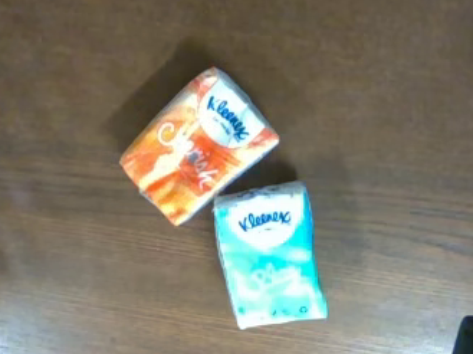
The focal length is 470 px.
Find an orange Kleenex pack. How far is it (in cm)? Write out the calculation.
Position in the image: (207, 137)
Endpoints: (140, 190), (250, 100)
Apparent size = sqrt((250 - 140)^2 + (190 - 100)^2) = 142 px
Real size: about 7.8 cm
Depth = focal length * real size / apparent size = 470 * 7.8 / 142 = 25.8 cm
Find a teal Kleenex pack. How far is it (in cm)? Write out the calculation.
Position in the image: (262, 216)
Endpoints: (257, 189), (280, 323)
Apparent size = sqrt((280 - 257)^2 + (323 - 189)^2) = 136 px
Real size: about 7.6 cm
Depth = focal length * real size / apparent size = 470 * 7.6 / 136 = 26.3 cm
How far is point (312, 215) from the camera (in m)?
0.28
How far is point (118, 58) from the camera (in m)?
0.27
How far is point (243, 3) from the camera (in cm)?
26.0
